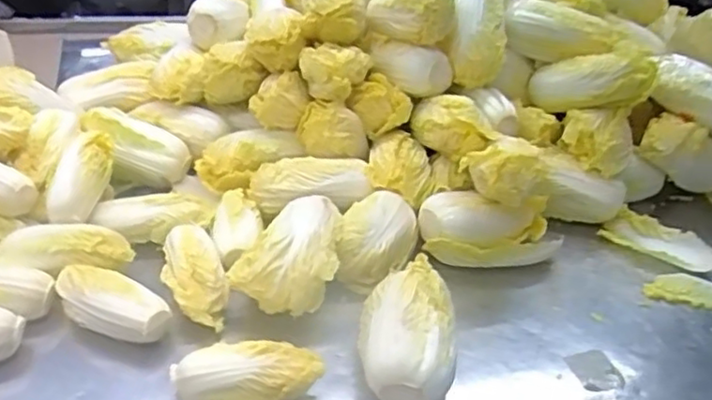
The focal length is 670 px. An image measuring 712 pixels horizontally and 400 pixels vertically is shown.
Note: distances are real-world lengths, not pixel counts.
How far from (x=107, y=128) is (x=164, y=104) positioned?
0.318ft

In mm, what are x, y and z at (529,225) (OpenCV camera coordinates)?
(191, 28, 736)

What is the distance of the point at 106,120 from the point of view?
2.436ft

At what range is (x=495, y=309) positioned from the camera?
2.206 feet

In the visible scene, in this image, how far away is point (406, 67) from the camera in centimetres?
78.4

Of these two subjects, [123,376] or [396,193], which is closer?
[123,376]

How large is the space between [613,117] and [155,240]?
52.6 centimetres

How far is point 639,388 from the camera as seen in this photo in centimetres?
59.0

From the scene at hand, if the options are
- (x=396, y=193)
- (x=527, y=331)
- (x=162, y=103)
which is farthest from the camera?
(x=162, y=103)

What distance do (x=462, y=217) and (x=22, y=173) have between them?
0.444m

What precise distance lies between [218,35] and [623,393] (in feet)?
2.015

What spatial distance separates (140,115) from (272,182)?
0.229m

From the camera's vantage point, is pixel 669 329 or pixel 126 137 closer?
pixel 669 329

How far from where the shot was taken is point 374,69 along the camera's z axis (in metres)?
0.773

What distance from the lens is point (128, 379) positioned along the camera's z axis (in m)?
0.568

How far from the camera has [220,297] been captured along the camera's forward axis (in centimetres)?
61.5

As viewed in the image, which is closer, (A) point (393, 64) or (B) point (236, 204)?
(B) point (236, 204)

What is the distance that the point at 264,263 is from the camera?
613 millimetres

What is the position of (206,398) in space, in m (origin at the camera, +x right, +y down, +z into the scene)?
(-0.116, 0.154, 0.522)

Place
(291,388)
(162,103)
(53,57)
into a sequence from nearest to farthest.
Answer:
(291,388)
(162,103)
(53,57)

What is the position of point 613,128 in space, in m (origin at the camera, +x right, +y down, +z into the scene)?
(0.292, -0.081, 0.757)

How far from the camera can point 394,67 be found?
79.7 centimetres

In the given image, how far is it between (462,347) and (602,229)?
277 mm
